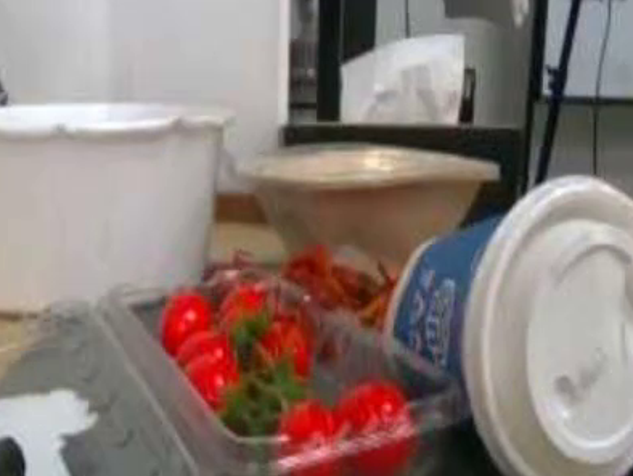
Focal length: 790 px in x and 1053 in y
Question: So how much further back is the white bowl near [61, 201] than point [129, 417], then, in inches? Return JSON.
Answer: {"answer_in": 6.3}

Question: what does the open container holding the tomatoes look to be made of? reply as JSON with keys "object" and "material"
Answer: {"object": "tomato container", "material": "clear plastic"}

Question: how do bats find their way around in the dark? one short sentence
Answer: Most bats use echolocation, making calls and listening for the echoes.

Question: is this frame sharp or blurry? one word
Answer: Blurry

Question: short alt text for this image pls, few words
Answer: Red tomatoes beside a tipped-over lidded cup

